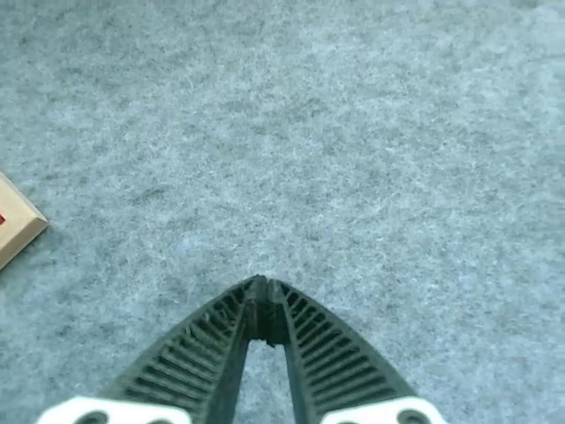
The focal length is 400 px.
[INFO] camera-to-tray located at (16, 225) distance: 165 mm
[INFO] the tray located at (16, 225) to point (203, 54) dist: 115 mm
[INFO] distance from camera to point (203, 54): 201 mm
[INFO] point (528, 71) camera range: 181 mm
